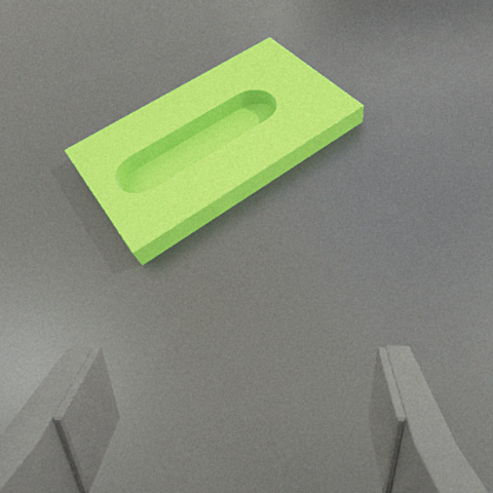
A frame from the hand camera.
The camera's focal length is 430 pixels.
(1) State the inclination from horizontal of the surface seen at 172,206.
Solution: Approximately 0°
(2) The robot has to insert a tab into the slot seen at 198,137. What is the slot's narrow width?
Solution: Approximately 3.7 cm
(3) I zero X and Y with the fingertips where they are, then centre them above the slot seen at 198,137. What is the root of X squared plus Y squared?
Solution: Approximately 20.6 cm
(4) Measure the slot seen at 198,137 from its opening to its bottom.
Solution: Approximately 1.3 cm
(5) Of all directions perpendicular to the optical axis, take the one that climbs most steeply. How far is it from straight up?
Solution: Approximately 57°
